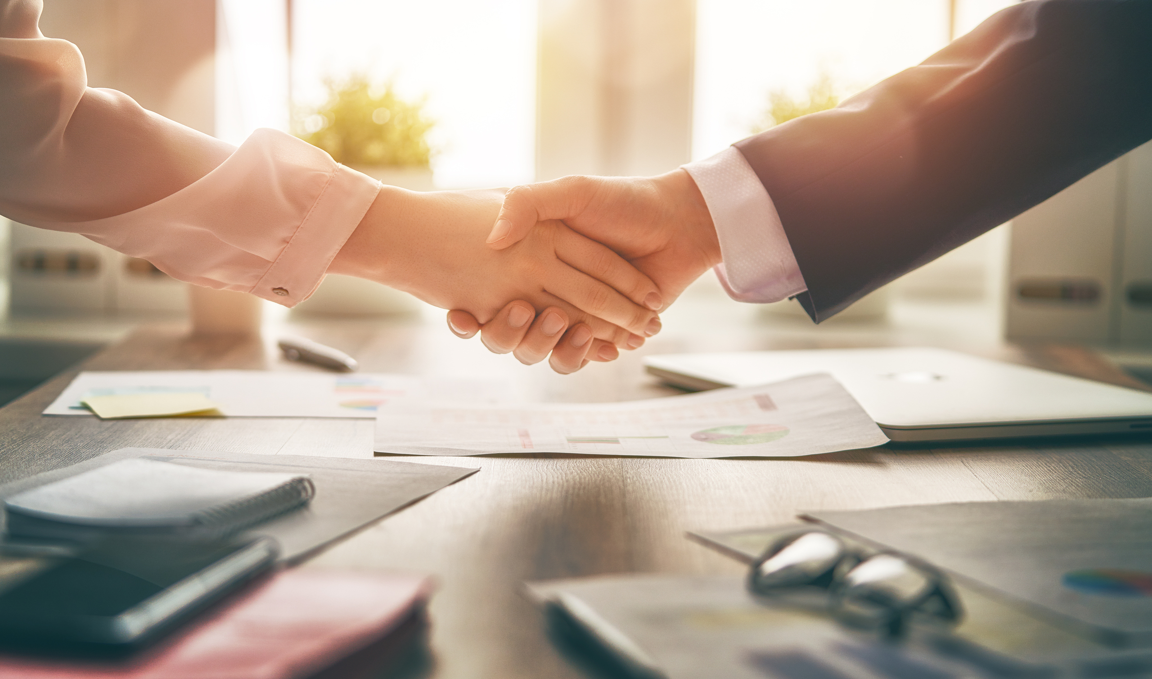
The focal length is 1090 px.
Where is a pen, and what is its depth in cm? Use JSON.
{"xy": [316, 354], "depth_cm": 86.6}
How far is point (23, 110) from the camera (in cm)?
63.7
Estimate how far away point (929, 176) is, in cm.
69.0
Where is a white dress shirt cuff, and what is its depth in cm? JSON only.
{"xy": [747, 231], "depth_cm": 75.1}
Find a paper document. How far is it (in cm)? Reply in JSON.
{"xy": [642, 423], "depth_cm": 66.1}
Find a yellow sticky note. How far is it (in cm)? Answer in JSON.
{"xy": [152, 406], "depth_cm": 67.9}
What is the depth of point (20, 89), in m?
0.636
